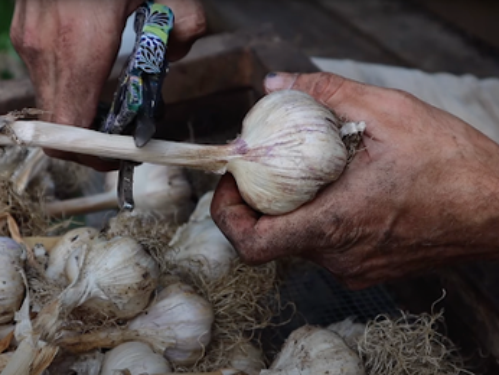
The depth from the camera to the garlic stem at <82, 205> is 28 in.
